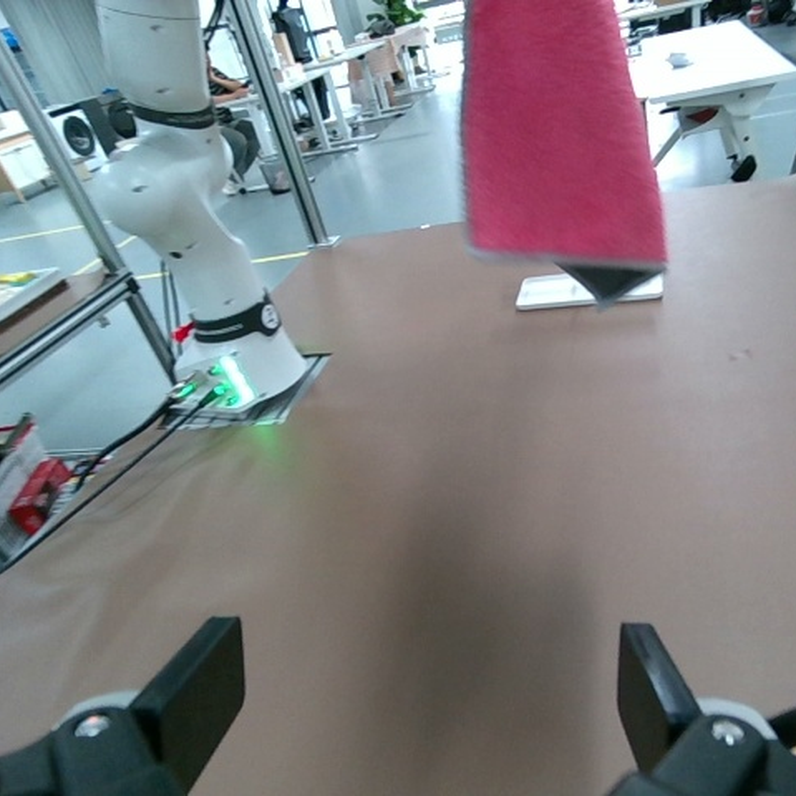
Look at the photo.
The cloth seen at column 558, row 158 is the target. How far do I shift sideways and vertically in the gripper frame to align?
right 38 millimetres; up 135 millimetres
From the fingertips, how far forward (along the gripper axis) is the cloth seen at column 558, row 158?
69 millimetres
